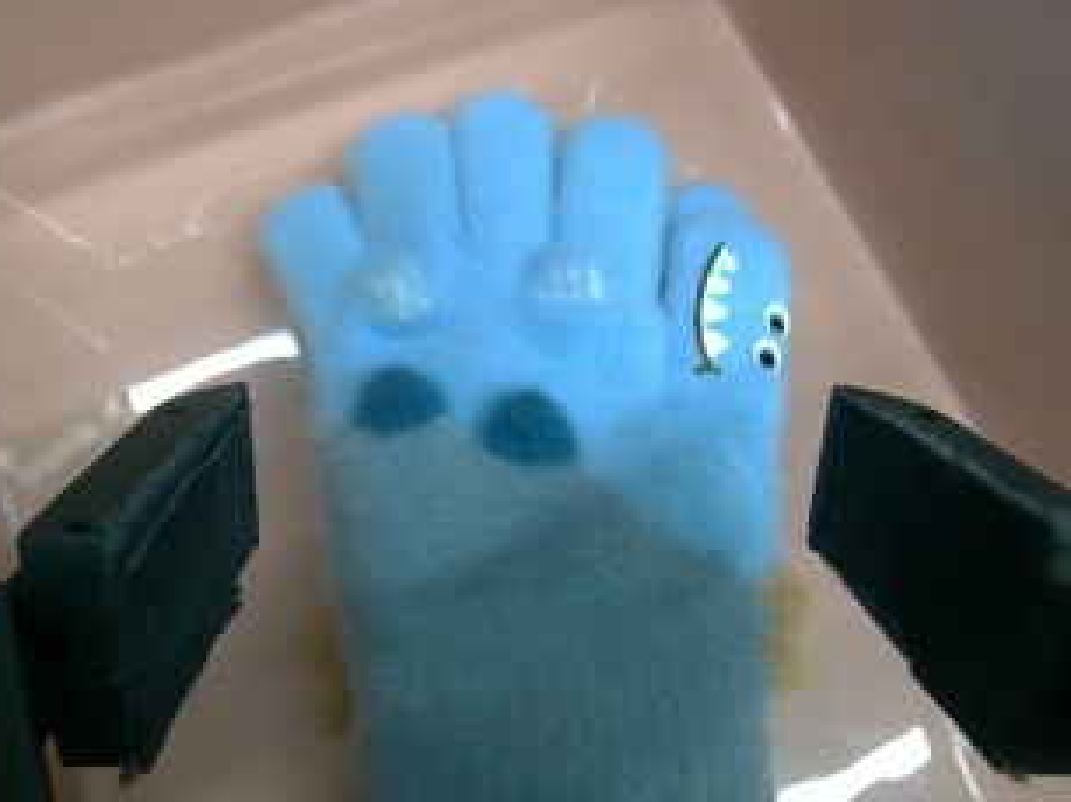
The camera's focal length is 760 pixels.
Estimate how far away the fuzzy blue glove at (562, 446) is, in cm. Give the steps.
True span ≈ 7.8 cm
Opposite edges: (320, 446), (778, 446)
Apparent span = 778 − 320 = 458 px
Distance from the camera = focal length × true span ÷ apparent span = 760 × 7.8 ÷ 458 = 12.9 cm
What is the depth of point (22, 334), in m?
0.149
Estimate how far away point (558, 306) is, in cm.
13.6
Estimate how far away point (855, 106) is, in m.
0.153
